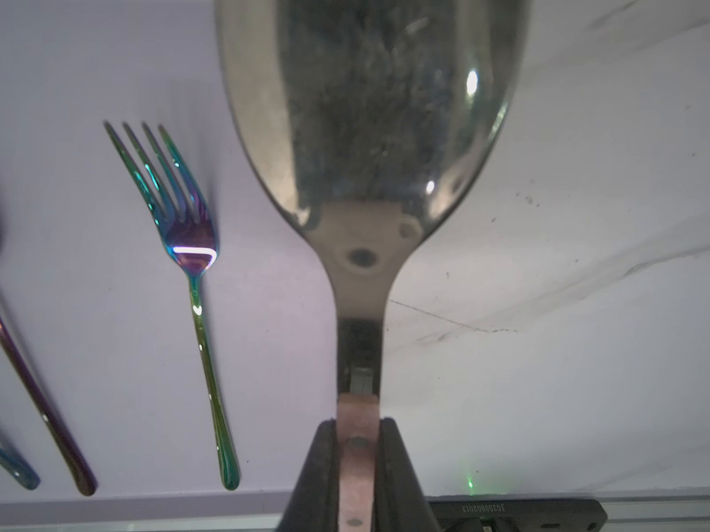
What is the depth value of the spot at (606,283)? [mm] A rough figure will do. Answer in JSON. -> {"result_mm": 150}
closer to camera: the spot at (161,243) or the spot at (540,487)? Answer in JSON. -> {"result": "spot at (161,243)"}
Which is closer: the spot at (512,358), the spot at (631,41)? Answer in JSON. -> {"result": "spot at (631,41)"}
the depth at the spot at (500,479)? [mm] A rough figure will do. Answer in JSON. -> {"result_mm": 213}
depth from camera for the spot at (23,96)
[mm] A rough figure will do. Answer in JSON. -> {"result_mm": 106}
